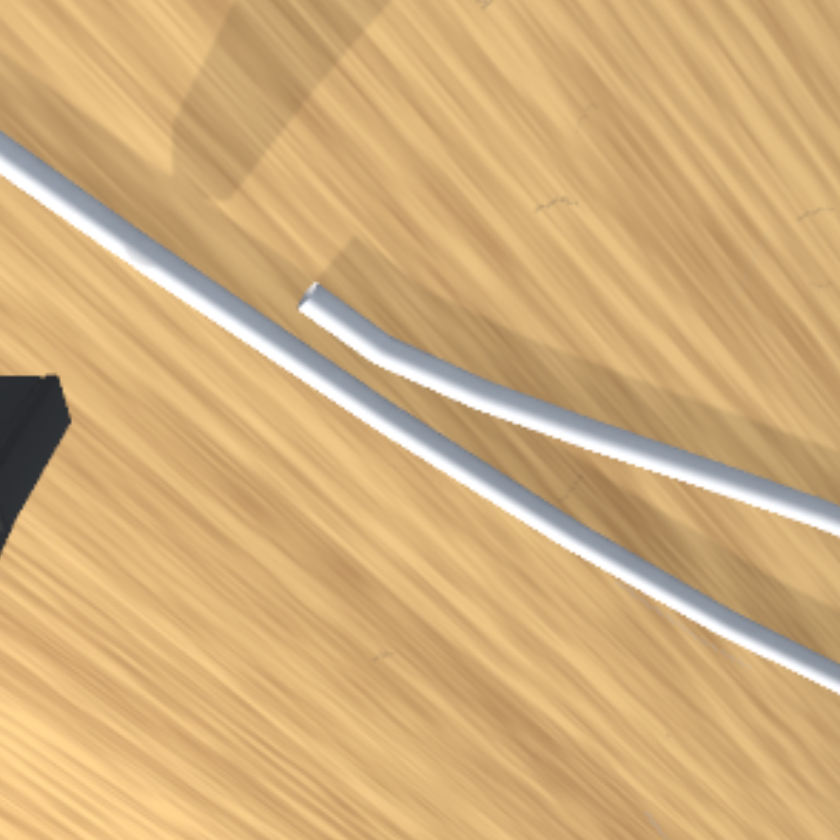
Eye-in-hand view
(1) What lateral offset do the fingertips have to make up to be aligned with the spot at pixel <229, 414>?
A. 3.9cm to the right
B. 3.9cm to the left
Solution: B. 3.9cm to the left
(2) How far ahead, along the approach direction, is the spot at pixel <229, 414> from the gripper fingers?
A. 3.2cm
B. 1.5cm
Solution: B. 1.5cm
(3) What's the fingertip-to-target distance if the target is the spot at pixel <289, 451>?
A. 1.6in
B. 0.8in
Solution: A. 1.6in
